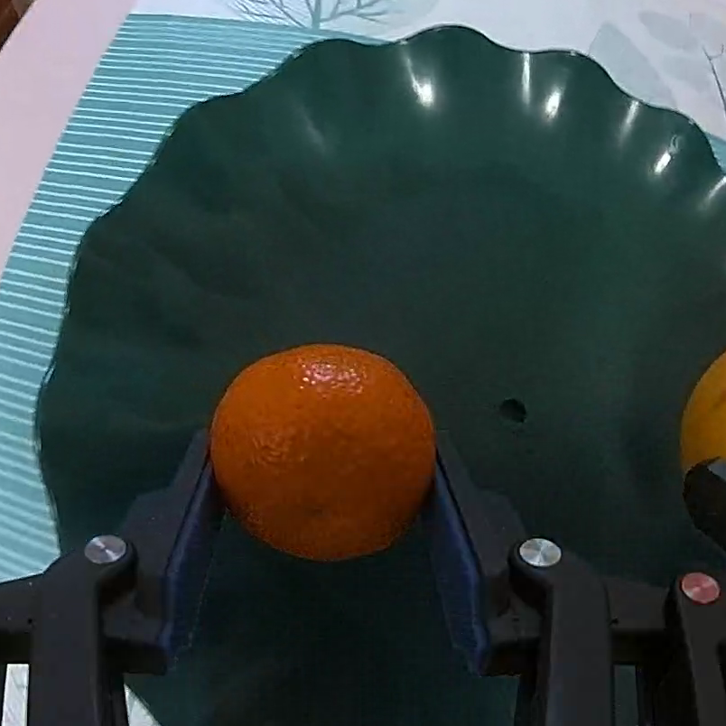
### Which lies at the greater depth: the green scalloped plate located at (470,210) or the small orange located at (324,446)?
The green scalloped plate.

### Is the small orange located at (324,446) more than 7 centimetres wide, edge to edge?
Nope.

### What's the length of the vector from the small orange located at (324,446) to the green scalloped plate located at (470,210) (cm)?
9.8 centimetres.

